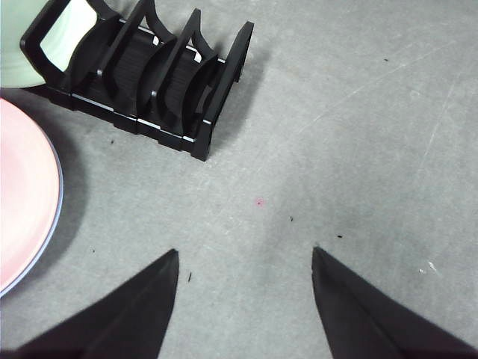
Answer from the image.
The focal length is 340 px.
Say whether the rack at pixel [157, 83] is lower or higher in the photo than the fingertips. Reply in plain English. The rack at pixel [157, 83] is higher in the photo.
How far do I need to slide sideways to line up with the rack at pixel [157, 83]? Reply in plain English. The side offset from the fingertips to the rack at pixel [157, 83] works out to 7 centimeters to the left.
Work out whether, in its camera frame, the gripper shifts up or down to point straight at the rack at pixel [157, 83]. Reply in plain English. In the wrist camera image, pointing straight at the rack at pixel [157, 83] requires the gripper to move up.
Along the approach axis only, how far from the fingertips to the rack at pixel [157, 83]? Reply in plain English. Ignoring sideways offset, the rack at pixel [157, 83] is ahead of the fingertips along the gripper's axis by 19 centimeters.
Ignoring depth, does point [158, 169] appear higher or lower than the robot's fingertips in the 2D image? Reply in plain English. In the 2D image, point [158, 169] appears higher than the robot's fingertips.
